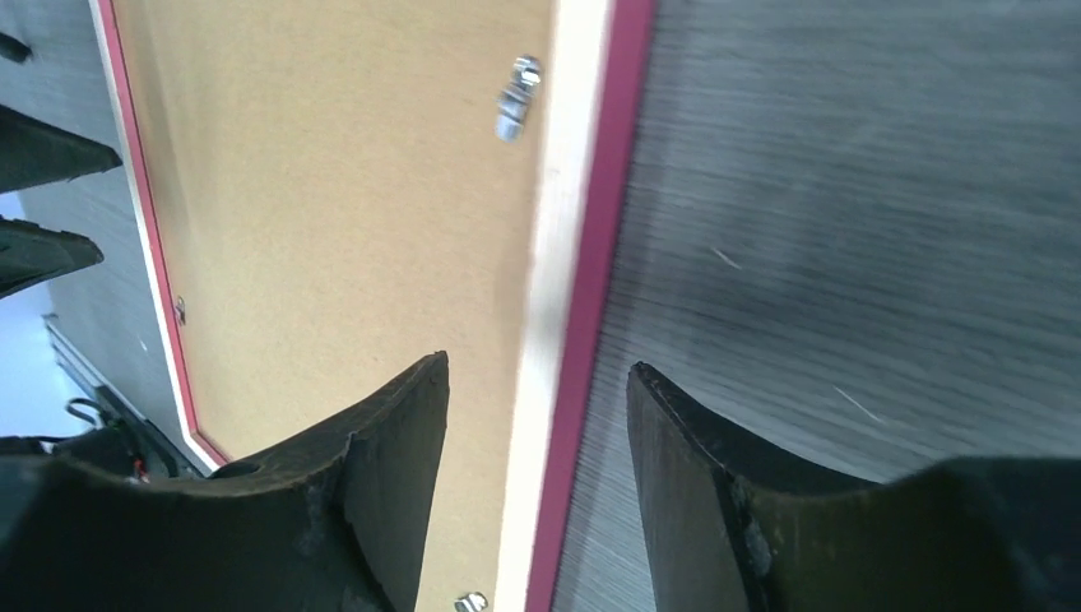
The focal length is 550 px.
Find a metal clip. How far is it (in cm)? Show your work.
Position in the image: (515, 98)
Endpoints: (501, 138), (531, 57)
Size in the image = √((531 - 501)² + (138 - 57)²) = 86 px
Actual size ≈ 2.4 cm
Distance = focal length · actual size / size in the image = 550 · 2.4 / 86 = 15.3 cm
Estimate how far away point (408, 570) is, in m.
0.112
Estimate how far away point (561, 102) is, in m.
0.143
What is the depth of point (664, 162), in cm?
14.5
